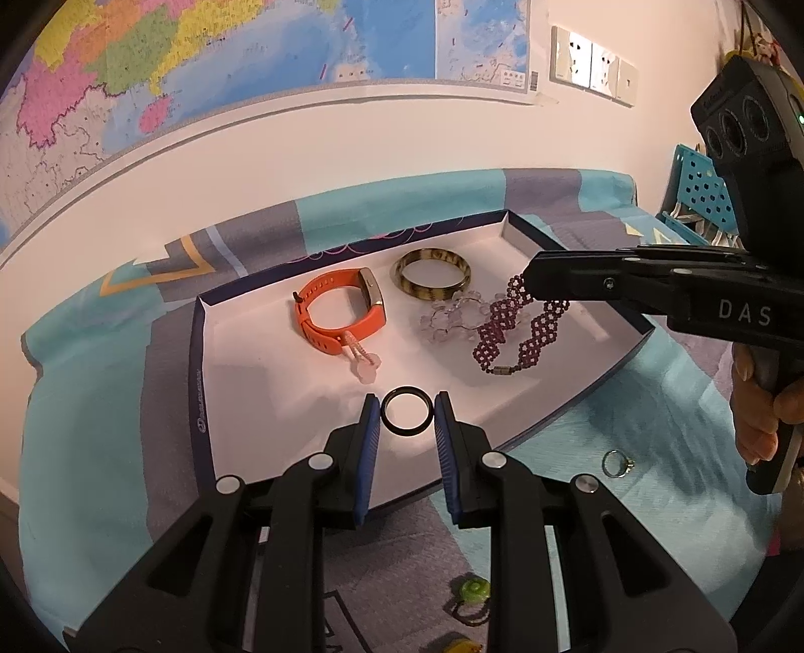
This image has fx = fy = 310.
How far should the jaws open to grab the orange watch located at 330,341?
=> I'd estimate 6.0 centimetres.
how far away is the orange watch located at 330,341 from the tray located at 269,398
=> It comes to 5.3 centimetres.
